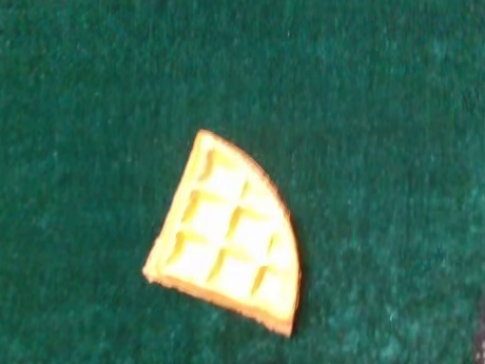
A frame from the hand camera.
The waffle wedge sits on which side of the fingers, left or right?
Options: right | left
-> right
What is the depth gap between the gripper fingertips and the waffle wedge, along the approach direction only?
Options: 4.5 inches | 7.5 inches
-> 7.5 inches
